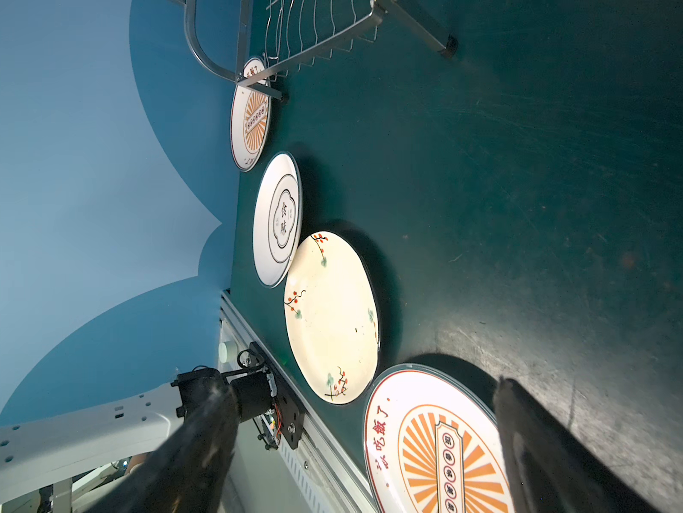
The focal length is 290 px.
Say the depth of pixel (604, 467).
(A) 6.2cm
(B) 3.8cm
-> (A)
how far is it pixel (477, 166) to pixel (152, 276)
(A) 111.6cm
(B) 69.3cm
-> (B)
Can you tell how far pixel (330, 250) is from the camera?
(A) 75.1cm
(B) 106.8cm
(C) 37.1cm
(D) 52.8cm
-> (C)
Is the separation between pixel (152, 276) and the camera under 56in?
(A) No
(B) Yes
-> (B)
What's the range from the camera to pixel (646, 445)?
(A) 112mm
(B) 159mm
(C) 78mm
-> (B)
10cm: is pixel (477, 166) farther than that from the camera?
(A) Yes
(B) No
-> (A)
